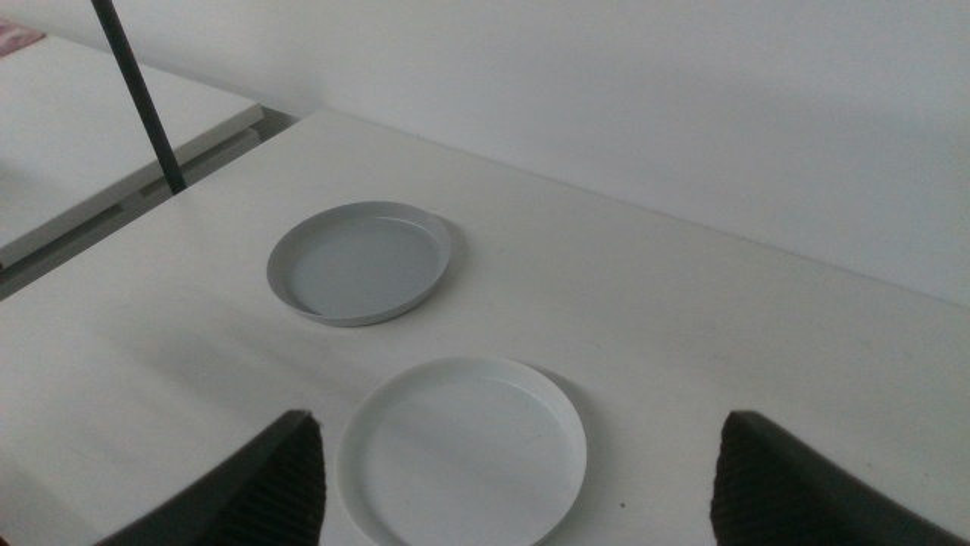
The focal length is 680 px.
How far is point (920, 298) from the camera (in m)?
0.61
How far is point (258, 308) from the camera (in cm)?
66.5
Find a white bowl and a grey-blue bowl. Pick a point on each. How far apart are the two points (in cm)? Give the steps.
White bowl: at (461, 449), depth ≈ 52.2 cm
Grey-blue bowl: at (361, 261), depth ≈ 70.8 cm
Gap across the image ≈ 18.2 cm
Depth gap = 70.8 - 52.2 = 18.6 cm
Straight-line distance = √(gap across the image² + depth gap²) = √(18.2² + 18.6²) = 26.0 cm
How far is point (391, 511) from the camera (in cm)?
48.7
